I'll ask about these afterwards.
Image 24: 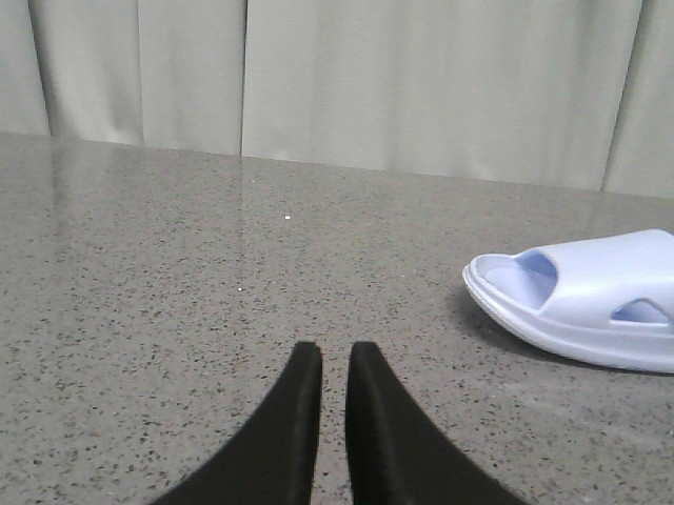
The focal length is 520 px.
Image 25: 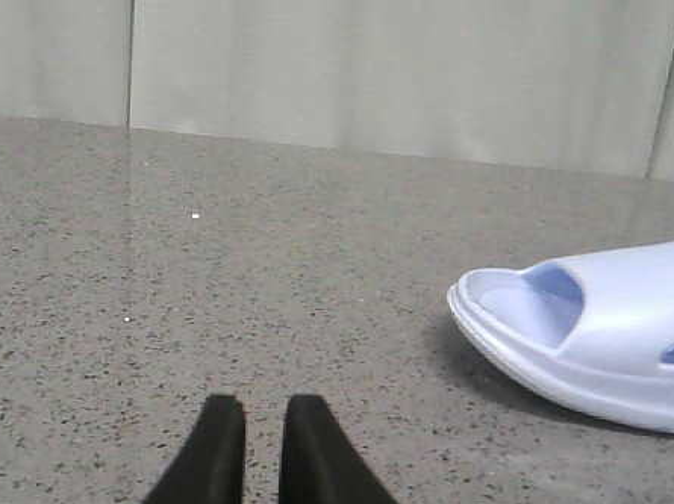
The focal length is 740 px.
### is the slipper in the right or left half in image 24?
right

